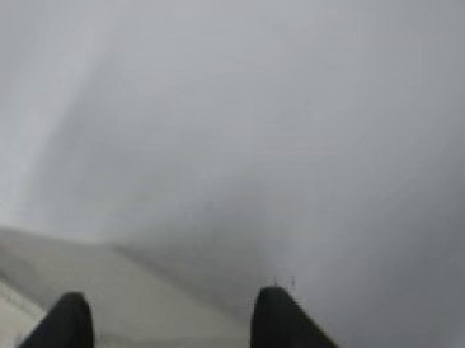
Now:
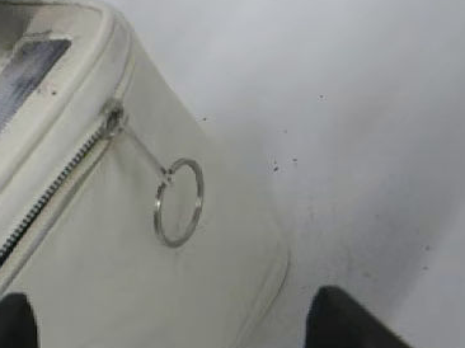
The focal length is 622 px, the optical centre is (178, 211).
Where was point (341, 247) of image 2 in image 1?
out of view
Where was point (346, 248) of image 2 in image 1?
out of view
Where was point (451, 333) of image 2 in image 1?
out of view
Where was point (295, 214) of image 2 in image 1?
out of view
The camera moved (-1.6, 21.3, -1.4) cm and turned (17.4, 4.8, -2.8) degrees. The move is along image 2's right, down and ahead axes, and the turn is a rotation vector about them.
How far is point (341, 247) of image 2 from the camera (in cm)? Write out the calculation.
Match in image 1: out of view, so can't triangulate
Depth by eye ≈ 30.3 cm
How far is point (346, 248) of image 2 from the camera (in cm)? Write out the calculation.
Match in image 1: out of view, so can't triangulate
Depth by eye ≈ 30.2 cm
